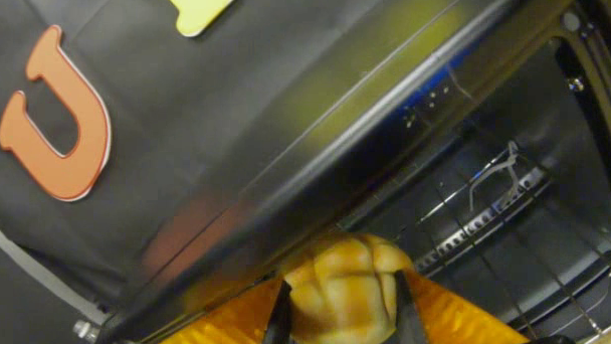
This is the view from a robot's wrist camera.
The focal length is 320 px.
Prompt: Determine whether point (124, 141) or point (334, 341) is closer to the camera. Reply in plain English.
Response: When point (124, 141) and point (334, 341) are compared by distance to the camera, the closer is point (334, 341).

Prompt: Pick the nearer of point (456, 335) and point (461, 208). Reply in plain English.
Response: Of point (461, 208) and point (456, 335), the one nearer the lens is point (456, 335).

Prompt: Next: depth of point (185, 80) minus depth of point (249, 320). Reply in plain English.
Response: In this image, point (185, 80) is behind point (249, 320) by roughly 326 mm.

Prompt: What's the range from the camera to point (546, 34)? Reply in plain English.
Response: The z-distance from the camera to point (546, 34) is 58 mm.

